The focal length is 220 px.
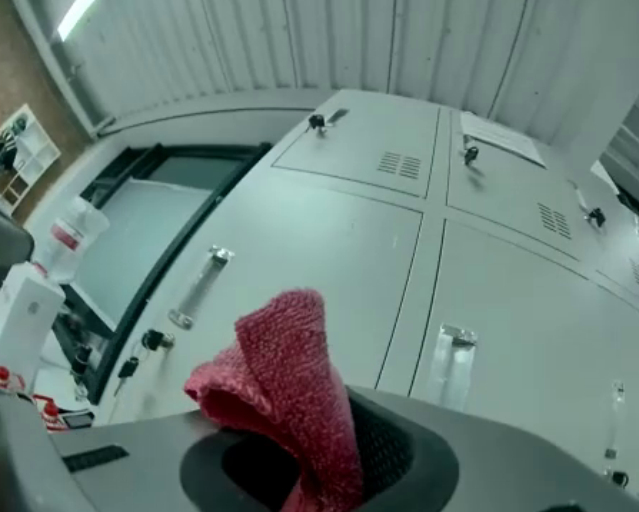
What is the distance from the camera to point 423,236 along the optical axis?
0.253m

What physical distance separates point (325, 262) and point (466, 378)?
0.626 feet

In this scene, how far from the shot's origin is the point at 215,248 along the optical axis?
274 millimetres

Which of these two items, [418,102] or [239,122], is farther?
[239,122]

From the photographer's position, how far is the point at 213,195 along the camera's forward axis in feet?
4.667

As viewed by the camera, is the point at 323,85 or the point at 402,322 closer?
the point at 402,322

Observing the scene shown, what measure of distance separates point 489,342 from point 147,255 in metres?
1.875

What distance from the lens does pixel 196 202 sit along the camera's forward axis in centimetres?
159.5

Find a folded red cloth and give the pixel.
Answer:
(288, 406)

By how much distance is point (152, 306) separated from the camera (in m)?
0.235

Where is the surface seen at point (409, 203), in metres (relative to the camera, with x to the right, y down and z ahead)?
(0.124, -0.075, 0.286)

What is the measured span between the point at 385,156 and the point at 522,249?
261 mm

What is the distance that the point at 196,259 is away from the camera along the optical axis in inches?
10.58

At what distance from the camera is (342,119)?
1.487 feet

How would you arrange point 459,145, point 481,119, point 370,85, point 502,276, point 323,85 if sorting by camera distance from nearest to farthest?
point 502,276
point 459,145
point 481,119
point 370,85
point 323,85

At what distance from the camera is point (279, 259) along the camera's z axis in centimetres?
25.4

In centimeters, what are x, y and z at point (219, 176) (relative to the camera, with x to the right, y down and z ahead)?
(-91.3, -73.9, 186.6)

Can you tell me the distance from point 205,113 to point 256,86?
1.851 ft
